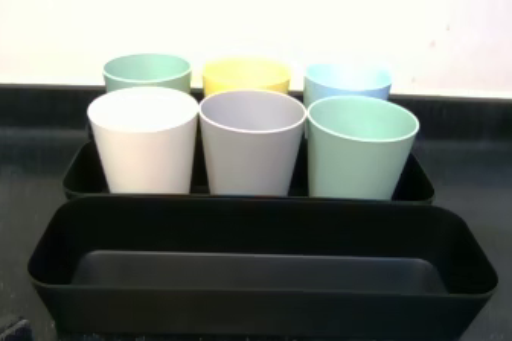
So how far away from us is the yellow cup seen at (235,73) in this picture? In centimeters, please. The depth is 39.6 cm.
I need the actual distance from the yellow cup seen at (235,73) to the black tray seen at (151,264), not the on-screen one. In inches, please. approx 6.6 in
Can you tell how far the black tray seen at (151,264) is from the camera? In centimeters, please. I'd say 33.1 cm.
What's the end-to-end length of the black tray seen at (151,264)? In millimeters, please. That's around 259 mm.
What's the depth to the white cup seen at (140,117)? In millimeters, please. Roughly 354 mm from the viewpoint.
